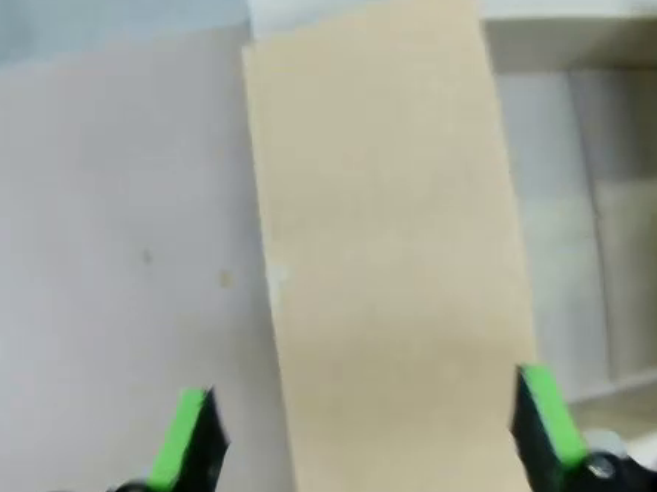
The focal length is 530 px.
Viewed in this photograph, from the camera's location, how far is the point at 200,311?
1.226 feet

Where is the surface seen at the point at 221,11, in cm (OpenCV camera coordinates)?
(-27.5, -60.4, 127.2)

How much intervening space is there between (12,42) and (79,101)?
1.233m

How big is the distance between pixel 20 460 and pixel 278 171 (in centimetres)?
33.1

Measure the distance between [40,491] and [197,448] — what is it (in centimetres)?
36.0

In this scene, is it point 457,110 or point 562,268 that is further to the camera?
point 562,268

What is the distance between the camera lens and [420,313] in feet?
0.803

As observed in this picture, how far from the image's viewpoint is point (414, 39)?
0.244 meters

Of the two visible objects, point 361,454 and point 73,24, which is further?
point 73,24

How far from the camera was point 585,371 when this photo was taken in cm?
36.8

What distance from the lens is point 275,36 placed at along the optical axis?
0.902 feet

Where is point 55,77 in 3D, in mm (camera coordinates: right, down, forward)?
(-221, -136, 382)

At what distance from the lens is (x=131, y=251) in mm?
376

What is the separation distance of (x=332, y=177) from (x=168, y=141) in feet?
0.571

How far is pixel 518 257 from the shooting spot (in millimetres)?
229

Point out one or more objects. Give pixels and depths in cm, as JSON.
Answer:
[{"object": "box", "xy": [378, 248], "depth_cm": 25.2}]

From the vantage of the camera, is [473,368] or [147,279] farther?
[147,279]

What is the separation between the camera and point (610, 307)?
370 mm
